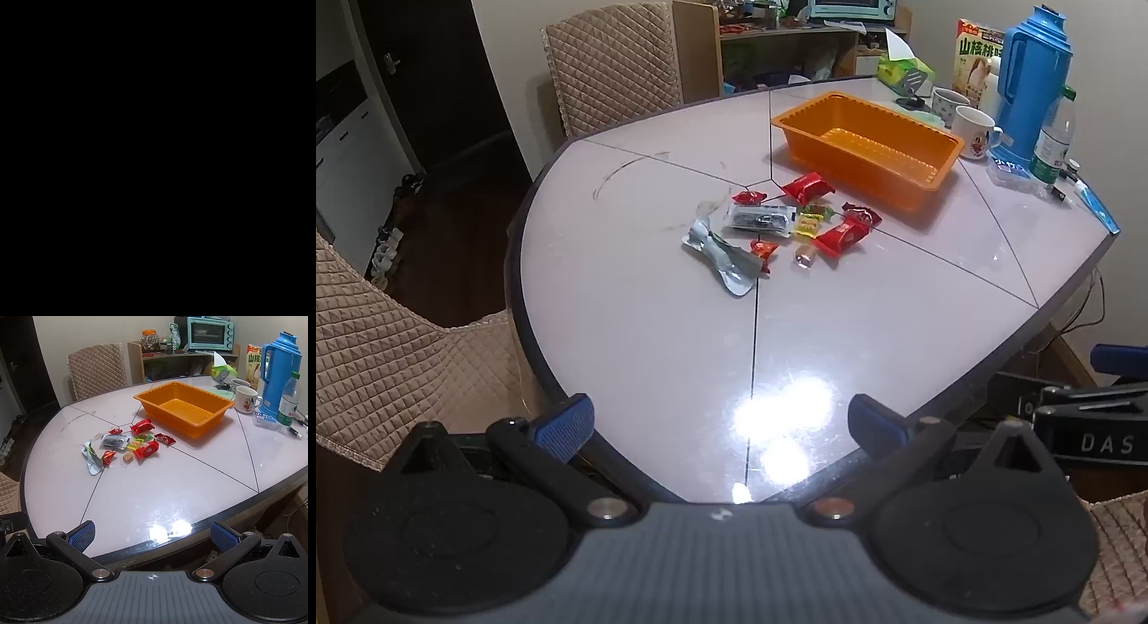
Measured from the camera, the farther of the surface at column 110, row 546 and the toaster oven at column 210, row 333 is the toaster oven at column 210, row 333.
A straight line from the toaster oven at column 210, row 333 to the snack box at column 254, row 362 would be 0.821 meters long.
Of the tissue pack at column 220, row 368 and the snack box at column 254, row 362, nearest the camera position is the snack box.
Checking the surface at column 73, row 512 against the silver wrapper at column 92, row 457, the farther from the camera turns out to be the silver wrapper at column 92, row 457.
Looking at the orange plastic tray at column 183, row 404 and the surface at column 165, row 373, the camera sits closer to the orange plastic tray at column 183, row 404.
